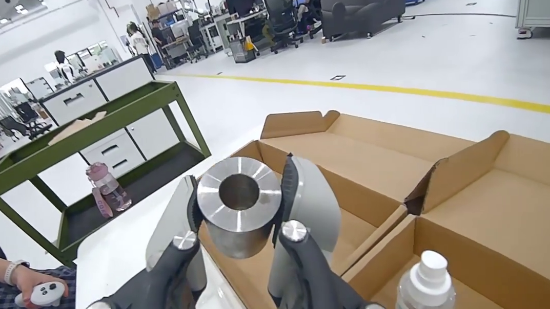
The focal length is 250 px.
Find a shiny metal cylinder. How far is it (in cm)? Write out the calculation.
Position in the image: (233, 229)
Opposite edges: (206, 220), (281, 191)
Size in the image = sqrt((281 - 206)^2 + (220 - 191)^2) = 80 px
Physical size: about 3.5 cm
Distance from the camera = focal length * physical size / size in the image = 250 * 3.5 / 80 = 10.9 cm
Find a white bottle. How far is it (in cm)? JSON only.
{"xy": [425, 291], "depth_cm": 16.4}
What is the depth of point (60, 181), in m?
2.735
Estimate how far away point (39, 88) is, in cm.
505.6
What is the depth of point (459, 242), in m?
0.231
